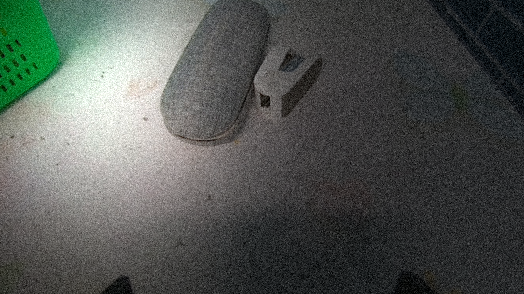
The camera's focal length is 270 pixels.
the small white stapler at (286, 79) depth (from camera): 20.2 cm
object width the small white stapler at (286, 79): 4.3 cm
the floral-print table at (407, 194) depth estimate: 17.6 cm
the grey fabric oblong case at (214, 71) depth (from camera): 19.9 cm
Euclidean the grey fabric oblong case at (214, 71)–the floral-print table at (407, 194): 15.5 cm
